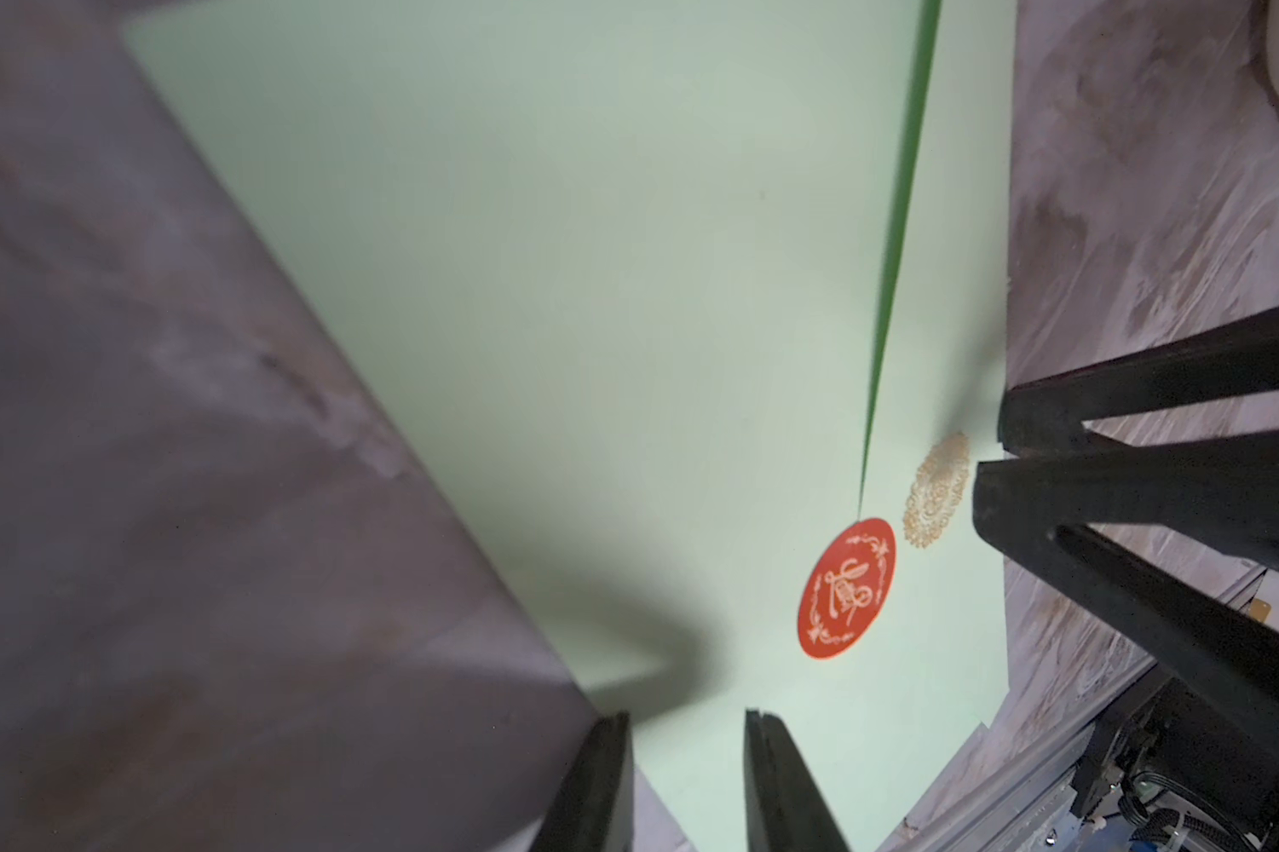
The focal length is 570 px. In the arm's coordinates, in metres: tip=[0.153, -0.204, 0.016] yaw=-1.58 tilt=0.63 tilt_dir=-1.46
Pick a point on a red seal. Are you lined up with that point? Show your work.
Red seal: at (850, 578)
Where the gripper would land, going straight down: (667, 709)
Gap right in the picture ≈ 0.046 m
Gap up in the picture ≈ 0.006 m
Picture right, in the arm's axes = (cos(yaw), sin(yaw)) = (cos(-1.58), sin(-1.58)) = (-0.009, -1.000)
Picture up, in the arm's axes = (-sin(yaw), cos(yaw)) = (1.000, -0.009)
Move = gap right × picture right + gap up × picture up = 0.046 × (-0.009, -1.000) + 0.006 × (1.000, -0.009) = (0.006, -0.046) m
Target = tip + move = (0.153, -0.204) + (0.006, -0.046) = (0.159, -0.250) m
Distance to move = √(0.006² + (-0.046)²) = 0.046 m
Lined up (within 0.02 m)? 0.046 ≥ 0.02, so no
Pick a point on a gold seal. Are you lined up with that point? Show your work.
Gold seal: at (941, 475)
Where the gripper would land, going straight down: (667, 709)
Gap right in the picture ≈ 0.074 m
Gap up in the picture ≈ 0.022 m
Picture right, in the arm's axes = (cos(yaw), sin(yaw)) = (cos(-1.58), sin(-1.58)) = (-0.009, -1.000)
Picture up, in the arm's axes = (-sin(yaw), cos(yaw)) = (1.000, -0.009)
Move = gap right × picture right + gap up × picture up = 0.074 × (-0.009, -1.000) + 0.022 × (1.000, -0.009) = (0.021, -0.074) m
Target = tip + move = (0.153, -0.204) + (0.021, -0.074) = (0.174, -0.278) m
Distance to move = √(0.021² + (-0.074)²) = 0.077 m
Lined up (within 0.02 m)? 0.077 ≥ 0.02, so no
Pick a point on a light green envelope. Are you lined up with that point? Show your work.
Light green envelope: at (544, 128)
Where the gripper would land, going straight down: (667, 709)
Gap right in the picture ≈ -0.014 m
Gap up in the picture ≈ 0.086 m
Picture right, in the arm's axes = (cos(yaw), sin(yaw)) = (cos(-1.58), sin(-1.58)) = (-0.009, -1.000)
Picture up, in the arm's axes = (-sin(yaw), cos(yaw)) = (1.000, -0.009)
Move = gap right × picture right + gap up × picture up = -0.014 × (-0.009, -1.000) + 0.086 × (1.000, -0.009) = (0.086, 0.013) m
Target = tip + move = (0.153, -0.204) + (0.086, 0.013) = (0.239, -0.191) m
Distance to move = √(0.086² + 0.013²) = 0.087 m
Lined up (within 0.02 m)? 0.087 ≥ 0.02, so no
